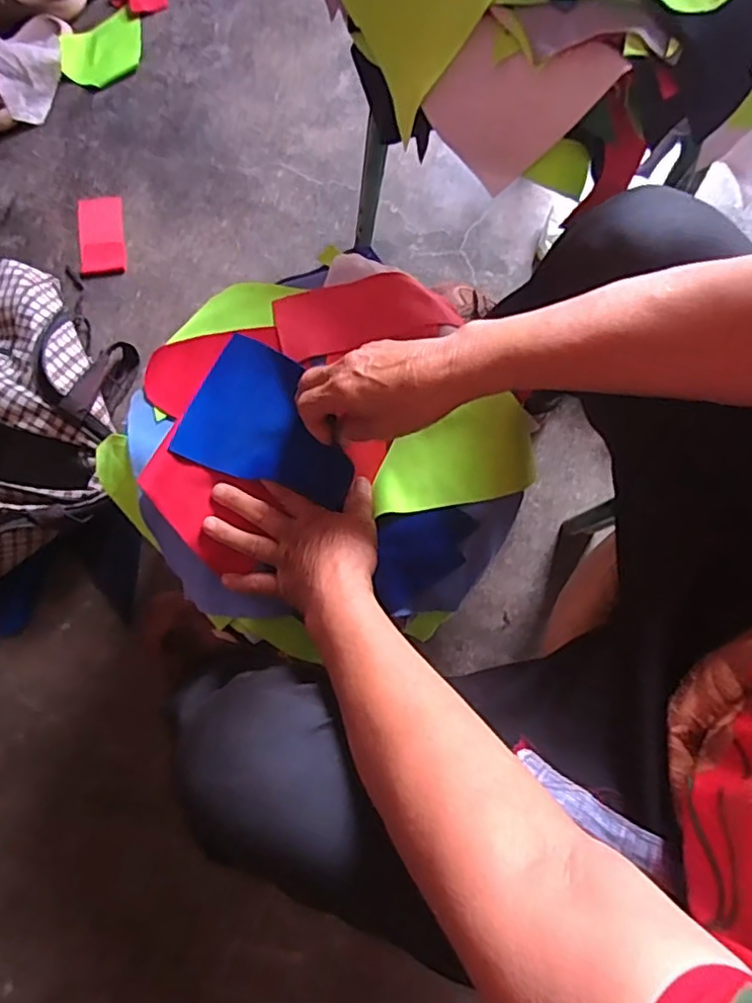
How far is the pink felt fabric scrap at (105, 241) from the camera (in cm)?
91.0
